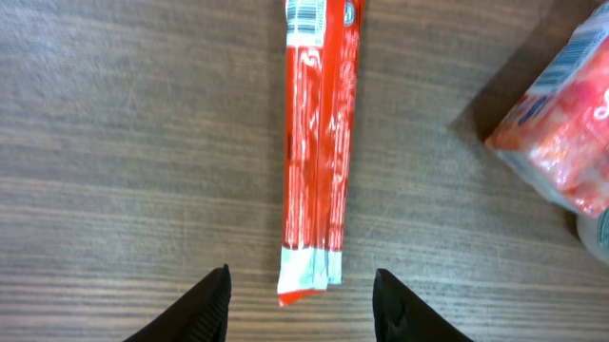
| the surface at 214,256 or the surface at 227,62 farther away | the surface at 214,256 |
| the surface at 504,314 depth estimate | 17.7cm |
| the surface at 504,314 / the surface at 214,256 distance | 16.8cm |
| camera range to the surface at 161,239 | 14.0cm |
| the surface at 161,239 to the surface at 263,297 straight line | 5.7cm |
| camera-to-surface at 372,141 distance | 13.7cm |
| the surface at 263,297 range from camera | 15.6cm |
